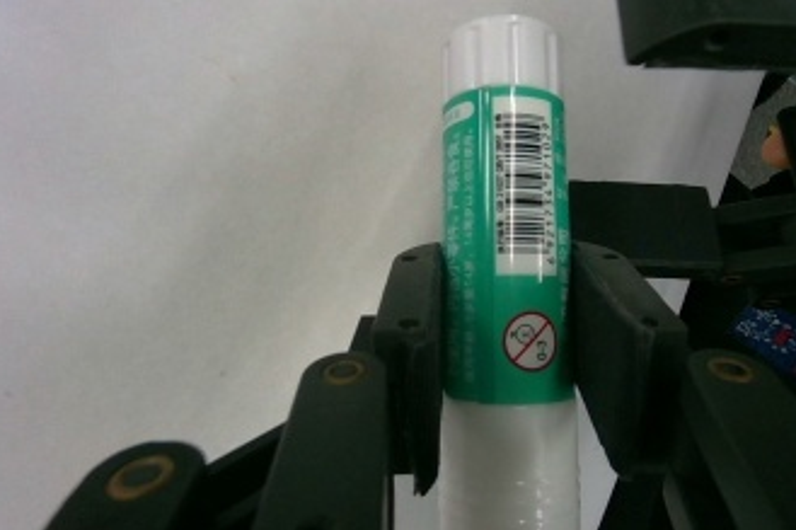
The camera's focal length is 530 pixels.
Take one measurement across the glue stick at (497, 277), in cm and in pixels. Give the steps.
Actual span ~ 1.9 cm
Endpoints: (448, 277), (567, 277)
Span in the image = 567 - 448 = 119 px
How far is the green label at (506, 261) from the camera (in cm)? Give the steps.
Actual span ~ 5.0 cm
Endpoints: (504, 87), (509, 402)
Span in the image = sqrt((509 - 504)**2 + (402 - 87)**2) = 315 px
Distance = focal length * actual span / span in the image = 530 * 5.0 / 315 = 8.4 cm
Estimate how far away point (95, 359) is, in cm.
14.5
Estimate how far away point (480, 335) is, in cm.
8.1
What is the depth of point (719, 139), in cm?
23.0
